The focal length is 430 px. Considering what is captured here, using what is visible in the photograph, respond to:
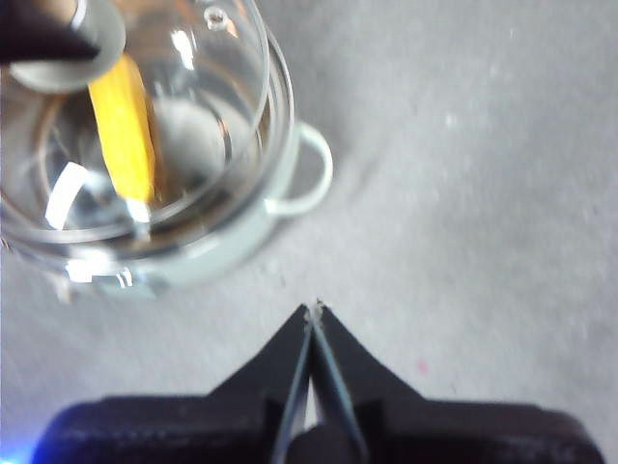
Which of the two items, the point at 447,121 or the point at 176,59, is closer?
the point at 176,59

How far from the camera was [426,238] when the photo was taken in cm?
45.2

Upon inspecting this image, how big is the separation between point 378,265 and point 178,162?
0.720ft

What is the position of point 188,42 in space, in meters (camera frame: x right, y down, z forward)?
(-0.113, -0.166, 0.385)

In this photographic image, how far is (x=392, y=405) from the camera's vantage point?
0.06 meters

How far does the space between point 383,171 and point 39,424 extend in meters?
0.40

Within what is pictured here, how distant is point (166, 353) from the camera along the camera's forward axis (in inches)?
15.83

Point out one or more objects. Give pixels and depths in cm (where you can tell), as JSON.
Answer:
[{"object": "pot", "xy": [242, 246]}, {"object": "glass lid", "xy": [223, 78]}, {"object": "corn", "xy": [124, 127], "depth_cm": 33.2}]

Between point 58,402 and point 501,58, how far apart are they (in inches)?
22.60

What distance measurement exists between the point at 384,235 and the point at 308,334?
349 mm

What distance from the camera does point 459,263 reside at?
45.0cm

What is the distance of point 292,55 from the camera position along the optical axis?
1.557ft

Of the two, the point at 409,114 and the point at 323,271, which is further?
the point at 409,114

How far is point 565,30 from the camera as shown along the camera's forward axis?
522mm

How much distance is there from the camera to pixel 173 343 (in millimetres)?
404

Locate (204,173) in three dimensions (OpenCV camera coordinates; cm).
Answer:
(-10.7, -5.4, 41.6)

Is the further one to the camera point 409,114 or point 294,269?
point 409,114

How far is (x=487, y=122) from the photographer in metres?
0.48
